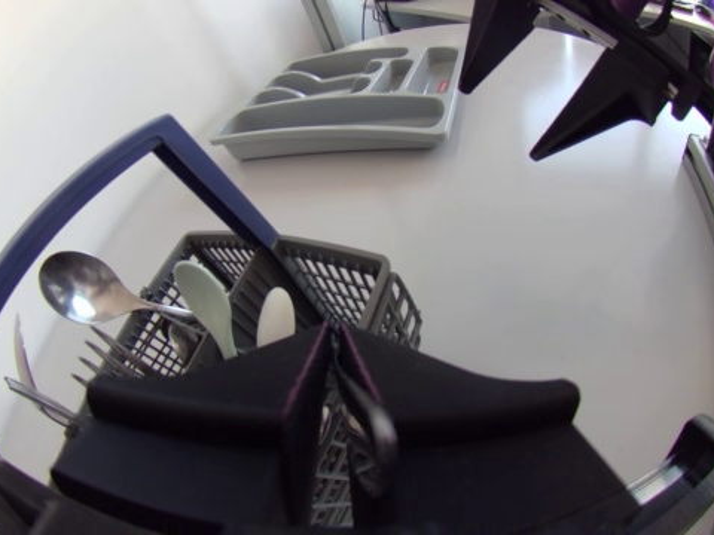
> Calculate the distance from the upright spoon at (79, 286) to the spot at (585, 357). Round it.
approx. 13 inches
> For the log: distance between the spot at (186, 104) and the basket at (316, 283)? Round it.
approx. 28 inches
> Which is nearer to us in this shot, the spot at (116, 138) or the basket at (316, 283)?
the basket at (316, 283)
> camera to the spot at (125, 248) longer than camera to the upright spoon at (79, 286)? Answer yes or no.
yes
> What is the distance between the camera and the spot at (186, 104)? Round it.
approx. 25 inches
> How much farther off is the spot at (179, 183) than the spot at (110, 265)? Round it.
approx. 3 inches
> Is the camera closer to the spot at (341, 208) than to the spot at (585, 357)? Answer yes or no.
no
